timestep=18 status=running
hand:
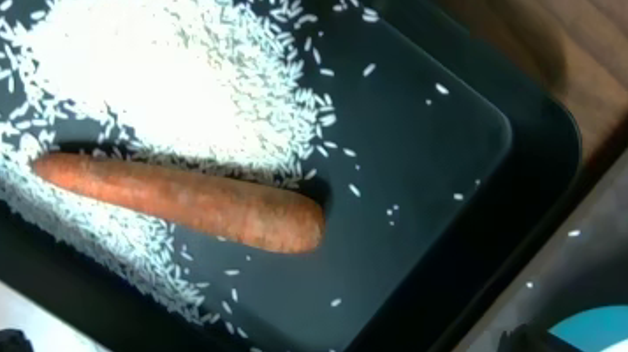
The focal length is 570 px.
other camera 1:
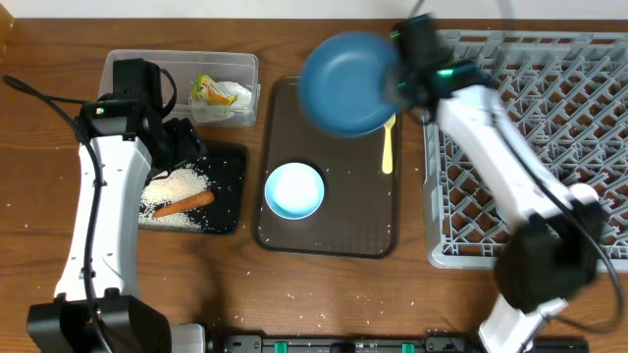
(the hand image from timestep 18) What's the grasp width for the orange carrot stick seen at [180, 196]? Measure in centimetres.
2.4
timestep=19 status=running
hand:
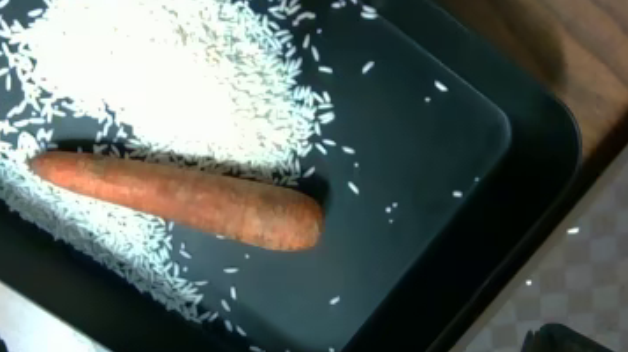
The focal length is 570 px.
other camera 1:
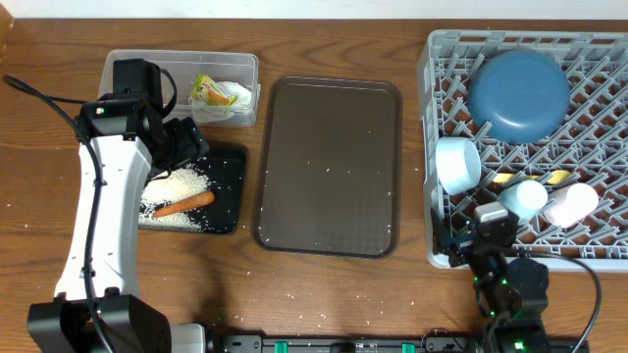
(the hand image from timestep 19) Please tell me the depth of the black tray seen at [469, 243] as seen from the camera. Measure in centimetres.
25.1
